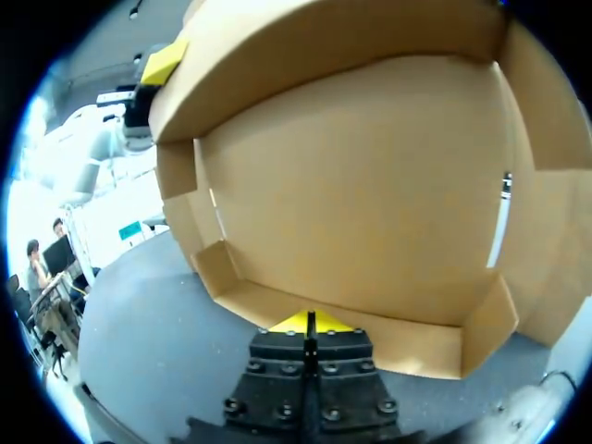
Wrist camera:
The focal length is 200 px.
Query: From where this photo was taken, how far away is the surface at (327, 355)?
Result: 6.9 cm
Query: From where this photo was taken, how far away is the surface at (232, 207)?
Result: 14.3 cm
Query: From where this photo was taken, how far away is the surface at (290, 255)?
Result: 12.9 cm
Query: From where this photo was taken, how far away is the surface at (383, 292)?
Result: 10.2 cm
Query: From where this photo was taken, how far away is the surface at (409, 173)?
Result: 7.2 cm
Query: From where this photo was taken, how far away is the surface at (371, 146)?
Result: 7.6 cm
